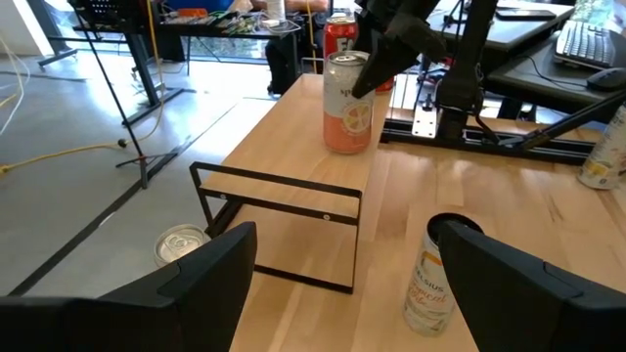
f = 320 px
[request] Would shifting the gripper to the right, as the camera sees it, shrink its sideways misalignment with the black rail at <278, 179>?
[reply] no
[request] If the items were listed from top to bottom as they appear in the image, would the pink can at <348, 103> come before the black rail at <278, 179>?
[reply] yes
